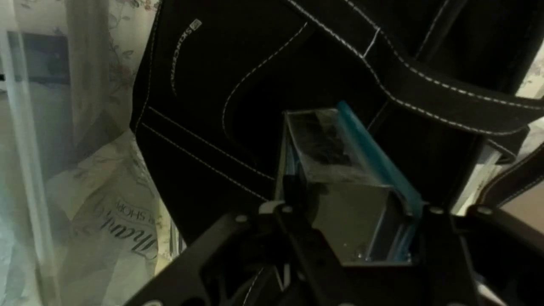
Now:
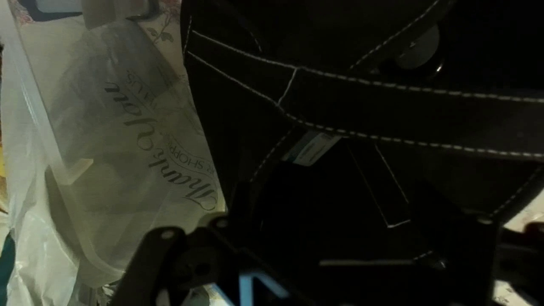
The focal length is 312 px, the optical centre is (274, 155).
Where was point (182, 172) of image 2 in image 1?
[127, 225]
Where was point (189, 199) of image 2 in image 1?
[134, 253]
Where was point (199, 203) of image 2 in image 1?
[144, 255]
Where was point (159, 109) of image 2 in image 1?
[108, 172]
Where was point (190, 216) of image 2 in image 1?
[134, 271]
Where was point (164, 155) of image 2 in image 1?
[111, 213]
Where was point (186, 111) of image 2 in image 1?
[128, 164]
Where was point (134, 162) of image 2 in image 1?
[90, 230]
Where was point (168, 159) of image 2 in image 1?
[114, 215]
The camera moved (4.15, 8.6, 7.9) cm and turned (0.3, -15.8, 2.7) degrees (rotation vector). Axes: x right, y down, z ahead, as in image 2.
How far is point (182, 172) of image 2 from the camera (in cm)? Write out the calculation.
Same point in image 1: (127, 225)
Lens distortion: small
Corrected for the turn = (127, 225) rotated by (-0.3, 15.8, -2.7) degrees = (225, 225)
Disparity in y = 225 − 172 = 53 px
Pixels from centre = 225 − 155 = 70 px
Depth = (focal length × move down − pixels from centre × move ahead) ÷ disparity = (312 × 8.6 − 70 × 7.9) ÷ 53 = (2683.2 − 553) ÷ 53 = 2130.2 ÷ 53 = 40.2 cm
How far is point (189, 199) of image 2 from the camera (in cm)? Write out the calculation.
Same point in image 1: (134, 253)
Lens distortion: small
Corrected for the turn = (134, 253) rotated by (-0.3, 15.8, -2.7) degrees = (232, 251)
Disparity in y = 251 − 199 = 52 px
Pixels from centre = 251 − 155 = 96 px
Depth = (focal length × move down − pixels from centre × move ahead) ÷ disparity = (312 × 8.6 − 96 × 7.9) ÷ 52 = (2683.2 − 758.4) ÷ 52 = 1924.8 ÷ 52 = 37.0 cm
